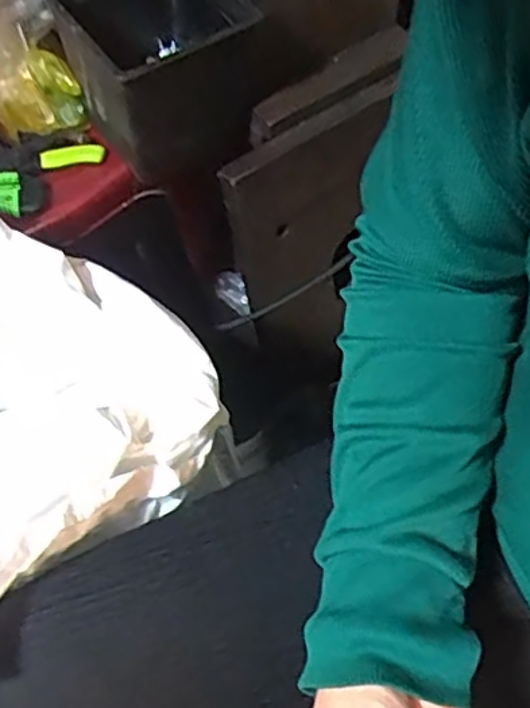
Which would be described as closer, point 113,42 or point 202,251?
point 113,42

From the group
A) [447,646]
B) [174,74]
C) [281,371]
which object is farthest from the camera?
[281,371]

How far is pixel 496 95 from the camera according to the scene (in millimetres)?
247

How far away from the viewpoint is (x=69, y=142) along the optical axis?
0.687 meters

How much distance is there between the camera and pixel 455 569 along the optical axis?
355mm

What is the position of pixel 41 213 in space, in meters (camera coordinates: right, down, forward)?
(-0.188, -0.117, 0.659)

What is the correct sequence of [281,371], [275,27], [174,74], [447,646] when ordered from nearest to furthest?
[447,646], [174,74], [275,27], [281,371]

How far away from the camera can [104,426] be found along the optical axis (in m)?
0.443

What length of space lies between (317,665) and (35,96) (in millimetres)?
554

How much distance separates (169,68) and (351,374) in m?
0.314

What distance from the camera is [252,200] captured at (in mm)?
680

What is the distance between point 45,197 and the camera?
0.668 m

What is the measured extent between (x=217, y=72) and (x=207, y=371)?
0.279 metres

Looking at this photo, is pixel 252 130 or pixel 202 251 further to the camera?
pixel 202 251

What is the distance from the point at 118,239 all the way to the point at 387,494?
465mm

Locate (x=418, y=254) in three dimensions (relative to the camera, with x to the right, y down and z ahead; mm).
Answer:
(74, -48, 370)

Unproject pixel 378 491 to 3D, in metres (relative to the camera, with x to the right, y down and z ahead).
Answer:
(0.054, 0.066, 0.359)

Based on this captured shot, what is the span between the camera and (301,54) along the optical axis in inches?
27.85

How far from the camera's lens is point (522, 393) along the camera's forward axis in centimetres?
38.0

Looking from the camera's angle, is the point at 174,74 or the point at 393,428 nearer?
the point at 393,428

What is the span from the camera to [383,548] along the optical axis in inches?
13.47

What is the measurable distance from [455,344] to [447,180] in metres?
0.093

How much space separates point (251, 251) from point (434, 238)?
383mm
